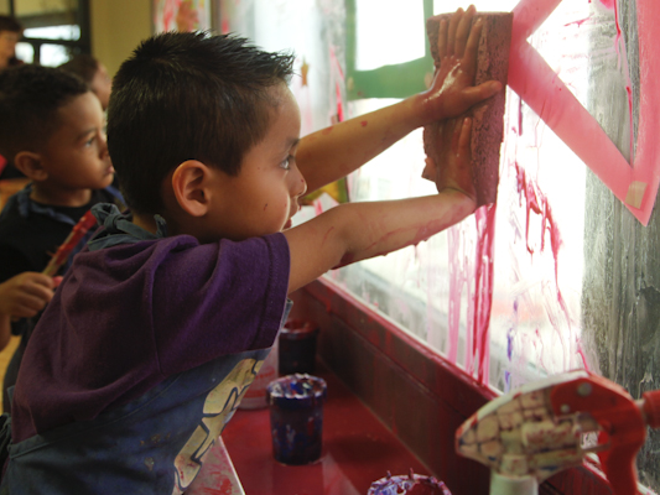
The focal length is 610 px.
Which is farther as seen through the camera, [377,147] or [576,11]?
[377,147]

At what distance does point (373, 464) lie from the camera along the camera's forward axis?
91cm

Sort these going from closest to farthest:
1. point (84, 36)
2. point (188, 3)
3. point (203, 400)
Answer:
point (203, 400), point (188, 3), point (84, 36)

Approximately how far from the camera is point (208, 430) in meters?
0.73

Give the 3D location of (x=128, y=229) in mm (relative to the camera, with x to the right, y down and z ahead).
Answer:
(-232, -21, 695)

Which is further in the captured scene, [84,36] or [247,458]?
[84,36]

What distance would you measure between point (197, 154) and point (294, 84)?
857 millimetres

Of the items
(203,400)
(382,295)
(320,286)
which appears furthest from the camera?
(320,286)

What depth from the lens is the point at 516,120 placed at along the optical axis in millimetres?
738

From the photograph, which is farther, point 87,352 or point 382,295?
point 382,295

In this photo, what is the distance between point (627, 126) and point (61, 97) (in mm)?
1082

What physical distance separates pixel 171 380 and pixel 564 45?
0.56 metres

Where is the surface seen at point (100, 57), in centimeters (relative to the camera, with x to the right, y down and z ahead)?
(-183, -152, 482)

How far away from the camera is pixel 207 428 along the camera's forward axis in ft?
2.38

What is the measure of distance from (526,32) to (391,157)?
364 mm

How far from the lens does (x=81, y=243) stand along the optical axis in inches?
46.9

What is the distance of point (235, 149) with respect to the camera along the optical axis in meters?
0.64

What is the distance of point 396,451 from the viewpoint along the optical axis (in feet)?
3.10

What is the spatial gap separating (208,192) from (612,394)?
43 cm

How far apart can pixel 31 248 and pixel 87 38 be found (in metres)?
4.20

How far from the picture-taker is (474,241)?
830mm

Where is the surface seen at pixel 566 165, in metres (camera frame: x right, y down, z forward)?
(0.26, -0.09, 0.66)

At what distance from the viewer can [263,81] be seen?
0.66 meters
